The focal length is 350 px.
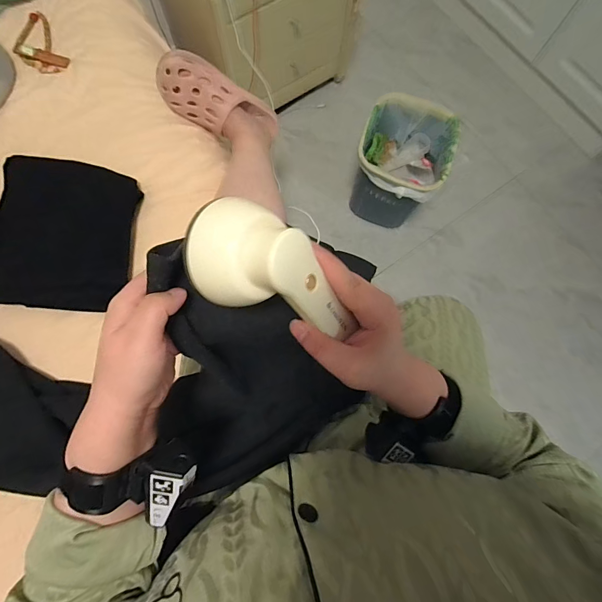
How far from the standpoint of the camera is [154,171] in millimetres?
687

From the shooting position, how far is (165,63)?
647 millimetres

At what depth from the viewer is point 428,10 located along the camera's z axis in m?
1.42

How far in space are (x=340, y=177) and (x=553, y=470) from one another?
105.3 cm

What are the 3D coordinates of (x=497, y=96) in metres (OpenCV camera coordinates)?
(0.770, -0.803, 1.355)

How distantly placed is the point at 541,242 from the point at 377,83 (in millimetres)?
837

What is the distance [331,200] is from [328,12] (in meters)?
0.54

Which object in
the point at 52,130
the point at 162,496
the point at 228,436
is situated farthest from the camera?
the point at 52,130

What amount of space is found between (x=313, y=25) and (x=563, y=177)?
3.289 ft

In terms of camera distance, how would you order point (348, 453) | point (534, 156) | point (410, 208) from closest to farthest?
point (348, 453) → point (410, 208) → point (534, 156)

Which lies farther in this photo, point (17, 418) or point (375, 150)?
point (375, 150)

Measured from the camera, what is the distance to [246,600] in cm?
21.1

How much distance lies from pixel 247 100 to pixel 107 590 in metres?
0.79

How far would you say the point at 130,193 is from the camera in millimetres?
653

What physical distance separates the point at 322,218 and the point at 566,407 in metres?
0.98

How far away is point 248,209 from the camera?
241 mm

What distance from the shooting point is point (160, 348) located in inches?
9.74

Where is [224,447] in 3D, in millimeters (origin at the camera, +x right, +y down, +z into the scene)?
(-93, 180, 423)

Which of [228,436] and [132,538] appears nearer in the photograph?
[132,538]

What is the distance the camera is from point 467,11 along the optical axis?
51.68 inches

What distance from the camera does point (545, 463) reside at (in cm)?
31.8

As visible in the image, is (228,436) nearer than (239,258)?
No

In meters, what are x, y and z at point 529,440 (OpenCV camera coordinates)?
(0.226, 0.138, 0.342)
